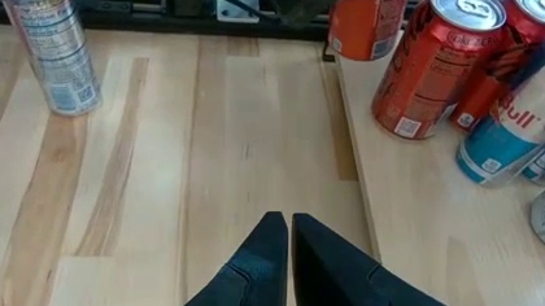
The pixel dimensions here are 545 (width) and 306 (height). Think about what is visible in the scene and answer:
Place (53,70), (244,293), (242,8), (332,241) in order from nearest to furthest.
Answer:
(244,293) < (332,241) < (53,70) < (242,8)

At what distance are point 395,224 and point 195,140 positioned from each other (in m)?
0.201

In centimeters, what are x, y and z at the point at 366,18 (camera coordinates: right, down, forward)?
(7.7, -11.1, 35.5)

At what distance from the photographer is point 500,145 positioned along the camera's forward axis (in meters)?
0.327

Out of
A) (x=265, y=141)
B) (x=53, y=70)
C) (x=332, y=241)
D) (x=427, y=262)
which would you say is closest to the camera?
(x=332, y=241)

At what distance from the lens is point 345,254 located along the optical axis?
0.264 ft

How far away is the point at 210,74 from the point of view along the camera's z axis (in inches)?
18.42

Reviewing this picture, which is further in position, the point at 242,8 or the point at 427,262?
the point at 242,8

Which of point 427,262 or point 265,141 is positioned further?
point 265,141

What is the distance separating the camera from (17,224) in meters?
0.338

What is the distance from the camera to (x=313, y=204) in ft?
1.266

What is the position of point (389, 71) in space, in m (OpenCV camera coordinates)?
(0.096, -0.067, 0.354)

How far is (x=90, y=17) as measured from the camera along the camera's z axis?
0.474 metres

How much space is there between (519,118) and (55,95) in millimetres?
386

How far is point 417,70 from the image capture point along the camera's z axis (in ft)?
1.059

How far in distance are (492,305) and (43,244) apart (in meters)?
0.345

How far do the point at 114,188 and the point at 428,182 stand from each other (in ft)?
0.894

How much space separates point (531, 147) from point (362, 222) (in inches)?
5.65

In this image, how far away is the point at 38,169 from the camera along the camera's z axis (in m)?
0.371

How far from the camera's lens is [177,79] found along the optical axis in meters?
0.458

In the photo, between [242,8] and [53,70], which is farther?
[242,8]

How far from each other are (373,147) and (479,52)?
11.4 cm

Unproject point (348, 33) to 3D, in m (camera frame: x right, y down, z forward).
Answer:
(0.066, -0.105, 0.373)
